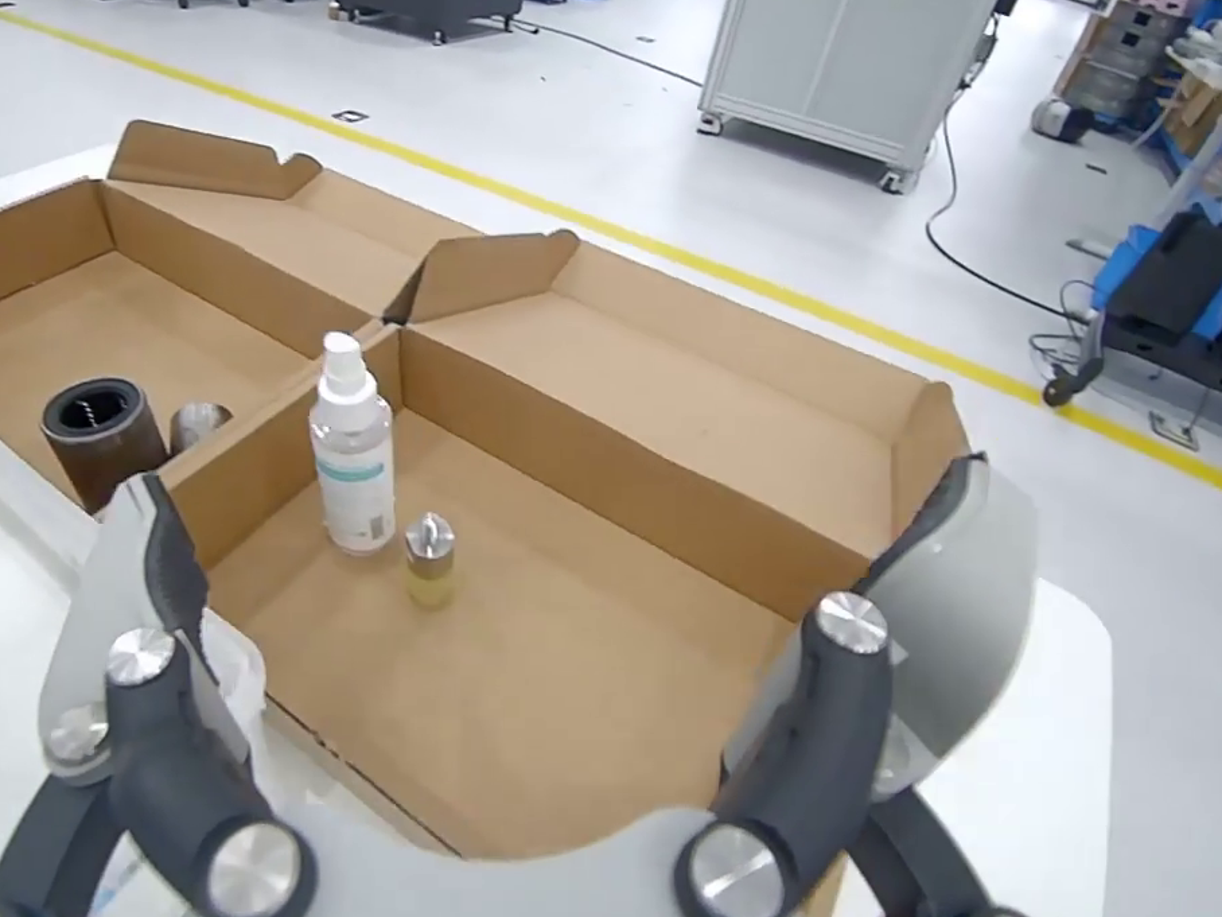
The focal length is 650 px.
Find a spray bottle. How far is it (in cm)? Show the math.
Location: (354, 461)
Opposite edges: (311, 445), (393, 441)
Size in pixels = √((393 - 311)² + (445 - 441)²) = 82 px
Actual size ≈ 3.9 cm
Distance from the camera = focal length · actual size / size in pixels = 650 · 3.9 / 82 = 30.9 cm
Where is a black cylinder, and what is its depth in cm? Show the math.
Location: (90, 435)
Opposite edges: (59, 462), (151, 409)
Size in pixels = √((151 - 59)² + (462 - 409)²) = 106 px
Actual size ≈ 5.2 cm
Distance from the camera = focal length · actual size / size in pixels = 650 · 5.2 / 106 = 31.9 cm
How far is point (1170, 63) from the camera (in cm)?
330.1
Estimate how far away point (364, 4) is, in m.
3.312
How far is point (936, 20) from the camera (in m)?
2.005
